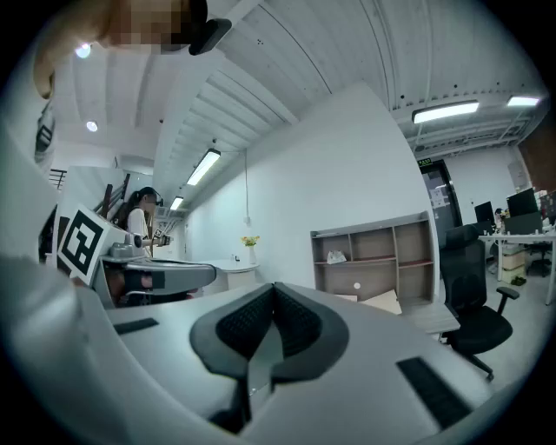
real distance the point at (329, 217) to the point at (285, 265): 2.2 ft
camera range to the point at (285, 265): 4.5 ft
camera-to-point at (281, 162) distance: 5.0 ft
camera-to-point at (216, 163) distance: 7.8 ft
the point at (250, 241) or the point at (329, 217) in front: the point at (329, 217)
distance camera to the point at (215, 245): 8.2 ft
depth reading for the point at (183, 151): 6.0 ft
